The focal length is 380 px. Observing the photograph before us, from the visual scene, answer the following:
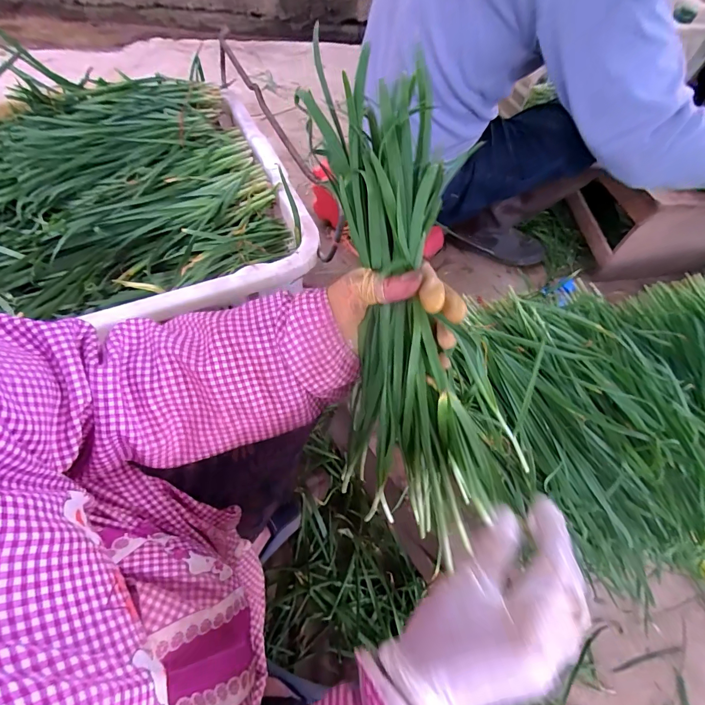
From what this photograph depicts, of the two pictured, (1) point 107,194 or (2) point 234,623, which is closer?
(2) point 234,623

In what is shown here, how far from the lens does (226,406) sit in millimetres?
323

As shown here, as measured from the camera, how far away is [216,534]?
1.235 feet

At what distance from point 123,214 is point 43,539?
1.561 feet

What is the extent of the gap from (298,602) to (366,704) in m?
0.435

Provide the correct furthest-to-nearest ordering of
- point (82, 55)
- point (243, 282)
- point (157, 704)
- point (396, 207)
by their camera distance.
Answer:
point (82, 55) > point (243, 282) > point (396, 207) > point (157, 704)

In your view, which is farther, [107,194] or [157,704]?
[107,194]

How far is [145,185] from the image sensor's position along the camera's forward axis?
561mm

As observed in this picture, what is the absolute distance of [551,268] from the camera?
1.025 m

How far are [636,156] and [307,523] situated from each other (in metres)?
0.761

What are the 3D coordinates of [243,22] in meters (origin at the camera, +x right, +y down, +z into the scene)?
(-0.477, -1.447, 1.671)

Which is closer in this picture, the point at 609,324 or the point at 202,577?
the point at 202,577

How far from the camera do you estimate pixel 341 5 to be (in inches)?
65.27

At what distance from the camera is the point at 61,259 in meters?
0.510

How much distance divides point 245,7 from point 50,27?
0.750 meters

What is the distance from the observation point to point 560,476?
473 mm

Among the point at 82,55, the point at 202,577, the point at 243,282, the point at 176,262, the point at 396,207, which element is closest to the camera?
the point at 396,207

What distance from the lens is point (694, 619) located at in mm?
643

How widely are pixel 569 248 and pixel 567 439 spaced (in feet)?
2.496

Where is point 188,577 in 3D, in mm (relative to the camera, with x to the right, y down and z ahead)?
(-133, 182, 309)

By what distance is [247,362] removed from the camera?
319 mm

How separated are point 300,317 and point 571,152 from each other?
0.660 m

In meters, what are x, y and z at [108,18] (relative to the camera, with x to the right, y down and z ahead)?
(-0.901, -1.232, 1.408)
